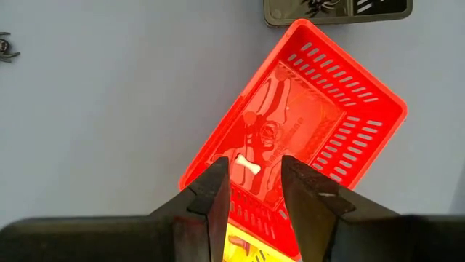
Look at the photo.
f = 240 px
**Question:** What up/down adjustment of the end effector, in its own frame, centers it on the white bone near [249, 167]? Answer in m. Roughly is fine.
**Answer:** down by 0.06 metres

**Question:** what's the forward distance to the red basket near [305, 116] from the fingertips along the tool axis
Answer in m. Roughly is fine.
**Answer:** 0.12 metres

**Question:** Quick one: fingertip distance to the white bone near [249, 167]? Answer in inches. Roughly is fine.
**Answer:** 5 inches

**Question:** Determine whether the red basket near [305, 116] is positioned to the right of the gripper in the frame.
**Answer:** yes

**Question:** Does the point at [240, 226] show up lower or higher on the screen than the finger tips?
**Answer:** lower

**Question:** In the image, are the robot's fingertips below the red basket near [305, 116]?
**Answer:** yes

